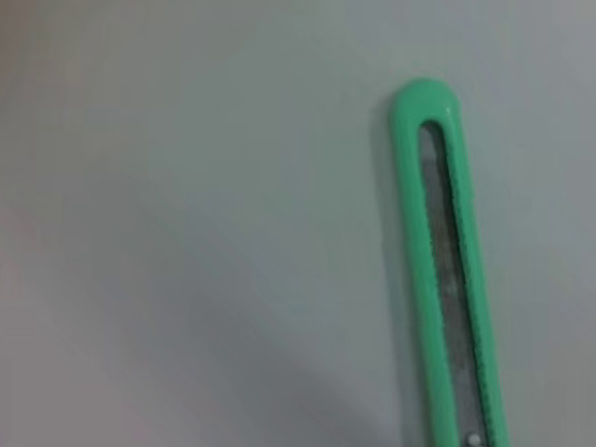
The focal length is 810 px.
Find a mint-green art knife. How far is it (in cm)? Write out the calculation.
Position in the image: (466, 416)
Endpoints: (415, 295), (484, 286)
Span in the image = sqrt((484 - 415)**2 + (295 - 286)**2) = 70 px
Real span ~ 1.5 cm
Distance from the camera = focal length * real span / span in the image = 810 * 1.5 / 70 = 17.4 cm
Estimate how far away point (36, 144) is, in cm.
18.0
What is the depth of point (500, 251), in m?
0.19
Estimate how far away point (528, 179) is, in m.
0.19
